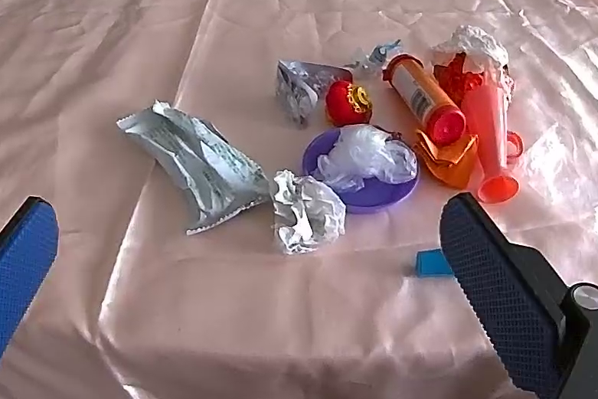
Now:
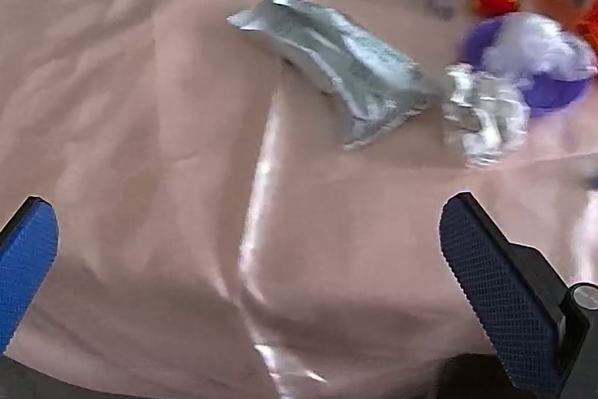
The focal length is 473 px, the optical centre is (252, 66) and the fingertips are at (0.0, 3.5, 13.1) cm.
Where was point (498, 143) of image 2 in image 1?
[310, 236]
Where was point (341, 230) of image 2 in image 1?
[180, 296]
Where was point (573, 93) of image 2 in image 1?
[402, 193]
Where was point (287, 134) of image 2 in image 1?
[148, 220]
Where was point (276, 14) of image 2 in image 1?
[154, 121]
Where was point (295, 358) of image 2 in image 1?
out of view
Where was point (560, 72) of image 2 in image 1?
[386, 176]
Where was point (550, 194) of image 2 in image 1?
[363, 280]
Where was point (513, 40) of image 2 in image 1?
[344, 150]
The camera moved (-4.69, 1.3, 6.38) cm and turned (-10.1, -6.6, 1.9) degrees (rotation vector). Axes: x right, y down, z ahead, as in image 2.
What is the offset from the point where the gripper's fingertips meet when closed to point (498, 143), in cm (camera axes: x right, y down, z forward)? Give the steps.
In image 1: (310, 236)
Lens distortion: too large to triangulate
Depth ~ 19.5 cm
Right of the camera ~ 11.3 cm
Down from the camera ~ 3.6 cm
Offset = (right, down, depth) - fingertips = (11.3, 3.6, 19.5) - (0.0, 3.5, 13.1) = (11.3, 0.1, 6.4) cm
Between the fingers? no
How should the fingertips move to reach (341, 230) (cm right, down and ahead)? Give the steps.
In image 1: (180, 296)
Lens distortion: too large to triangulate
Depth ~ 19.4 cm
Right of the camera ~ 3.8 cm
Down from the camera ~ 7.1 cm
Offset = (right, down, depth) - fingertips = (3.8, 7.1, 19.4) - (0.0, 3.5, 13.1) = (3.8, 3.6, 6.3) cm
Between the fingers? no
